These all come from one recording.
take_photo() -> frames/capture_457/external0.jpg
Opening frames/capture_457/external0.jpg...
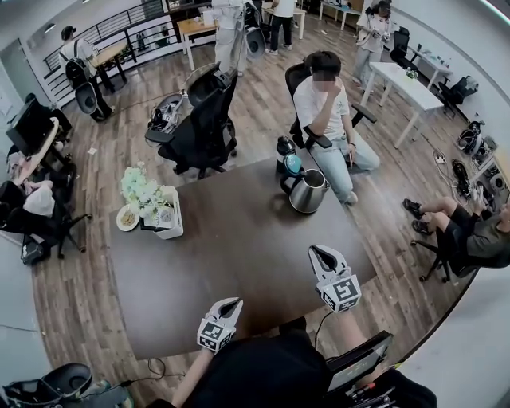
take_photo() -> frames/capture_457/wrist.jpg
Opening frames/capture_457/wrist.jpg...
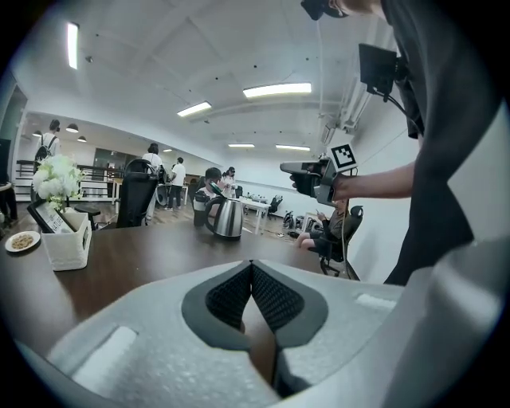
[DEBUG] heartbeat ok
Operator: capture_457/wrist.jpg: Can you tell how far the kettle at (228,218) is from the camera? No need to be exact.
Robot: ~0.6 m
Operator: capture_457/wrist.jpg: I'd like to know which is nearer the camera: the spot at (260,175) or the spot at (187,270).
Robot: the spot at (187,270)
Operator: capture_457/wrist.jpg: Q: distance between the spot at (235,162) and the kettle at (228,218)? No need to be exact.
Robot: ~5.7 m
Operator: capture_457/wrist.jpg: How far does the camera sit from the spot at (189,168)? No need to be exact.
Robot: ~4.9 m
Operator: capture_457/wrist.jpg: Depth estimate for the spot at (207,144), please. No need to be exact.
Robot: ~5.0 m
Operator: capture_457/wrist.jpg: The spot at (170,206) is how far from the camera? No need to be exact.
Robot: ~3.5 m
